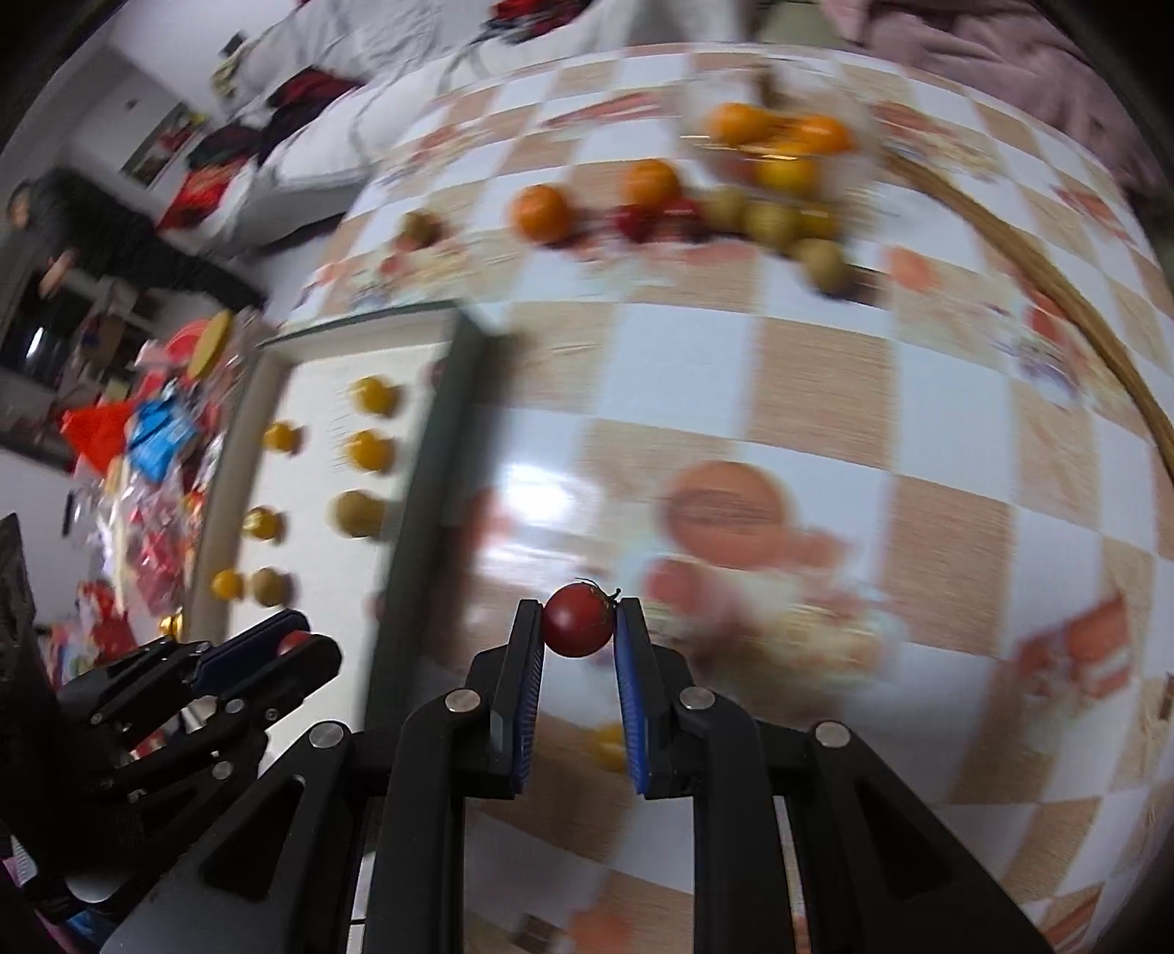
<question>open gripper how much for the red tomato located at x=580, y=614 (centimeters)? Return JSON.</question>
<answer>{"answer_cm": 1.9}</answer>
